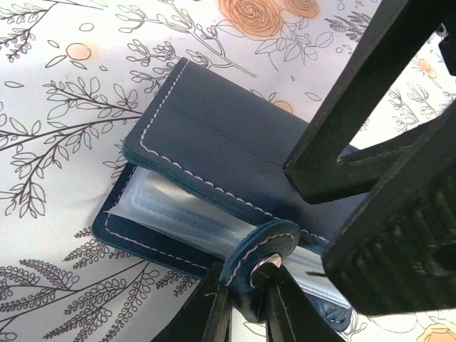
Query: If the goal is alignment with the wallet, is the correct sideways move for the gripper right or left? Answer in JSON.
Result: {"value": "left"}
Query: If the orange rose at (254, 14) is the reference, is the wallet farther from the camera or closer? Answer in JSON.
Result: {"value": "closer"}
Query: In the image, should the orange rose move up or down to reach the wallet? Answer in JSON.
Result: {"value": "down"}
